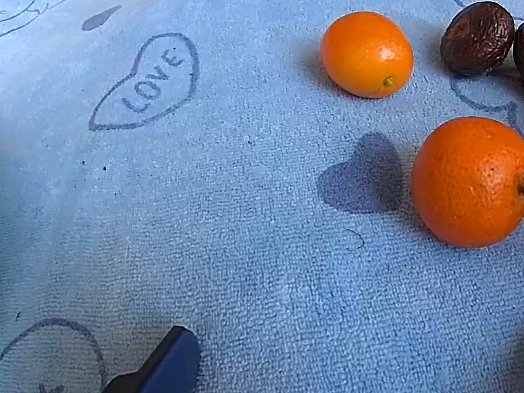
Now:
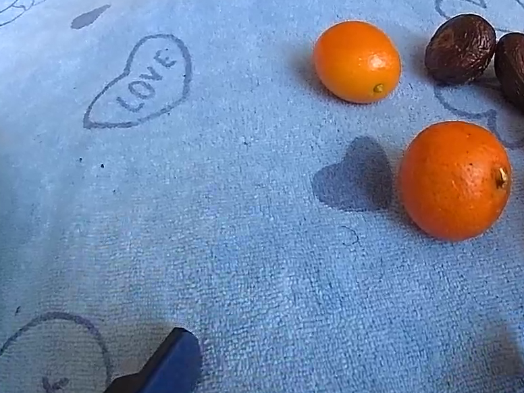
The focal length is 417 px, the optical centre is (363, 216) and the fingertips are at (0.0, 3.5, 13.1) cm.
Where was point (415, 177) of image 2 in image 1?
[428, 177]
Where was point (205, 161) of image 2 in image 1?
[208, 162]
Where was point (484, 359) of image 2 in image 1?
[497, 377]
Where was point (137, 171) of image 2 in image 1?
[139, 173]
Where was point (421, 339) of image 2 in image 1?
[428, 354]
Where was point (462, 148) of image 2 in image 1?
[482, 151]
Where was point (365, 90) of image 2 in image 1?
[374, 83]
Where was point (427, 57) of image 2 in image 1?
[443, 48]
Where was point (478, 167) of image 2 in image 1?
[500, 172]
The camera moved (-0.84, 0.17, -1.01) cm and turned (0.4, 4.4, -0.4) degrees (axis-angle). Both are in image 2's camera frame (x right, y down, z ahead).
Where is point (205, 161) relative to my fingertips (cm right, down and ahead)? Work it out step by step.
In image 1: (208, 162)
Lens distortion: small
Corrected for the turn = (208, 162) rotated by (-0.4, -4.4, 0.4) degrees = (171, 162)
Disparity in x = 171 - 205 = -34 px
Pixels from centre = 171 - 363 = -192 px
Depth = (focal length * move right - pixels from centre * move ahead) / disparity = (417 * (-0.84) - (-192) * (-1.01)) / (-34) = (-350.28 - 193.92) / (-34) = -544.2 / (-34) = 16.0 cm
Right of the camera ≈ -6.4 cm
Down from the camera ≈ -2.2 cm
Offset = (right, down, depth) - fingertips = (-6.4, -2.2, 16.0) - (0.0, 3.5, 13.1) = (-6.4, -5.7, 2.9) cm
Is that point where the fingertips would close? no
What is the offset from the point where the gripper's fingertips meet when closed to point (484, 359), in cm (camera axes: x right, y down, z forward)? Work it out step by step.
In image 1: (497, 377)
Lens distortion: noticeable, but triangulation still works here
Corrected for the turn = (497, 377) rotated by (-0.4, -4.4, 0.4) degrees = (462, 378)
Disparity in x = 462 - 484 = -22 px
Pixels from centre = 462 - 363 = 99 px
Depth = (focal length * move right - pixels from centre * move ahead) / disparity = (417 * (-0.84) - 99 * (-1.01)) / (-22) = (-350.28 - (-99.99)) / (-22) = -250.29 / (-22) = 11.4 cm
Right of the camera ≈ 3.6 cm
Down from the camera ≈ 4.2 cm
Offset = (right, down, depth) - fingertips = (3.6, 4.2, 11.4) - (0.0, 3.5, 13.1) = (3.6, 0.7, -1.7) cm
Is that point where the fingertips would close? maybe
